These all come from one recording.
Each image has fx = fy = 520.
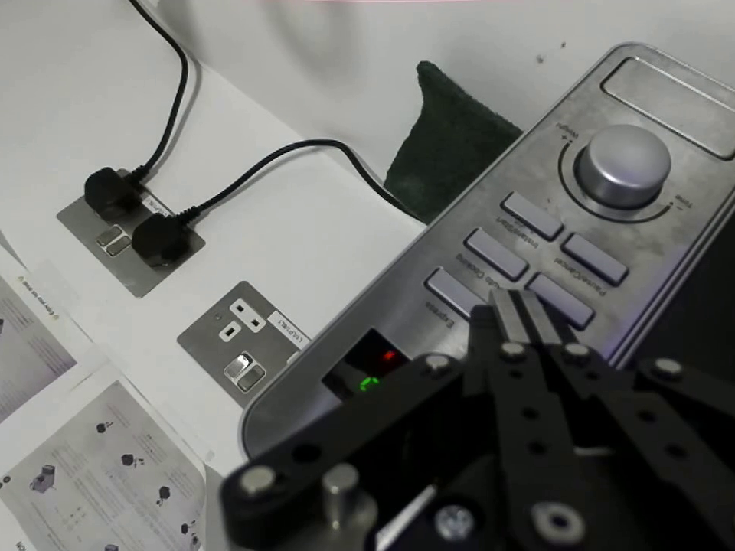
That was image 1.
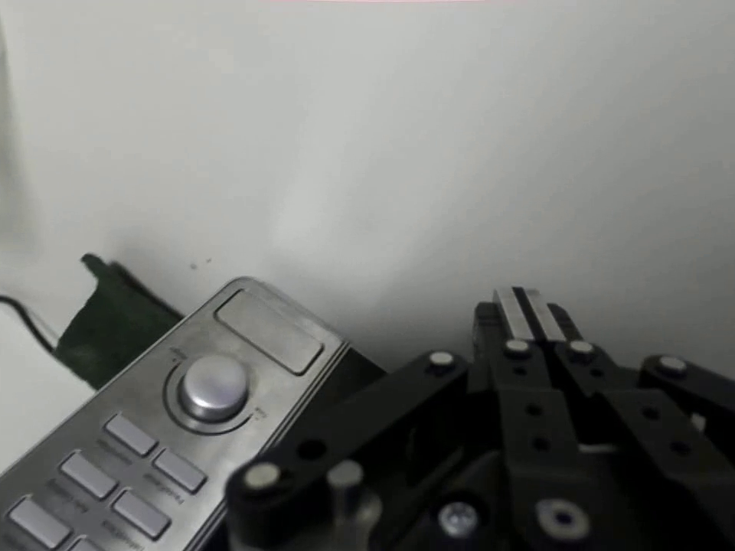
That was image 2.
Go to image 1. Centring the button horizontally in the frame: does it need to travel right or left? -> left
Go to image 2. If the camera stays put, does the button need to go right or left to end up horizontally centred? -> right
